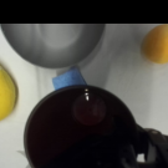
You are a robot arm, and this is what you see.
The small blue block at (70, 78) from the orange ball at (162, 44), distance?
around 17.3cm
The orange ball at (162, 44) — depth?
around 25.9cm
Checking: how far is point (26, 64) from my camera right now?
around 34.0cm
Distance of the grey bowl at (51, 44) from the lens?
around 32.2cm
